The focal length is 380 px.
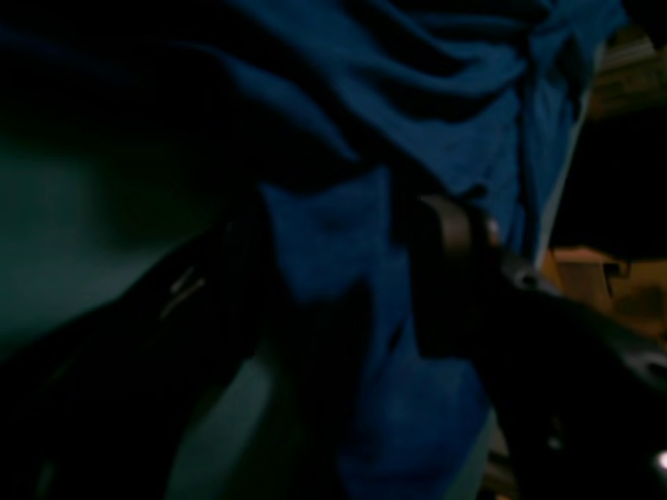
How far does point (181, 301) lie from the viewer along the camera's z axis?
0.240ft

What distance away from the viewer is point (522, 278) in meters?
0.077

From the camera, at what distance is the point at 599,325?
0.201 feet

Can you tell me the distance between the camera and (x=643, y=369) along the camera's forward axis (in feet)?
0.172

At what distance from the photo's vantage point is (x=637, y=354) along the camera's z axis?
0.055 meters

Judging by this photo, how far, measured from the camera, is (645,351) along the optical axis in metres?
0.056
